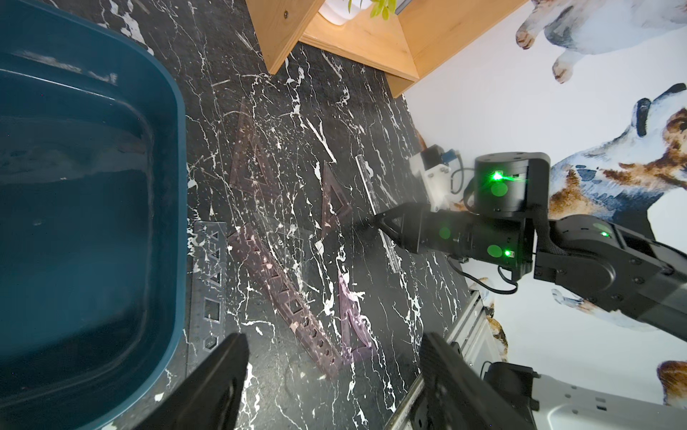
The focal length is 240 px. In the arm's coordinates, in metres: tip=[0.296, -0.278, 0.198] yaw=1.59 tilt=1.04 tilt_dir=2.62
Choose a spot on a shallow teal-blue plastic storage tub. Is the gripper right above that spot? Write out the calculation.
Shallow teal-blue plastic storage tub: pixel (94, 132)
Going straight down, the gripper lands at: (203, 324)
Gap right in the image ≈ -0.113 m
Gap up in the image ≈ 0.146 m
Image right, in the arm's axes = (cos(yaw), sin(yaw)) = (cos(1.59), sin(1.59)) = (-0.019, 1.000)
Image up, in the arm's axes = (-sin(yaw), cos(yaw)) = (-1.000, -0.019)
Move = gap right × image right + gap up × image up = -0.113 × (-0.019, 1.000) + 0.146 × (-1.000, -0.019) = (-0.144, -0.116) m
New position = tip + move = (0.296, -0.278) + (-0.144, -0.116) = (0.152, -0.394) m
Distance to move = √((-0.144)² + (-0.116)²) = 0.185 m
Lined up (within 0.02 m)? 0.185 ≥ 0.02, so no
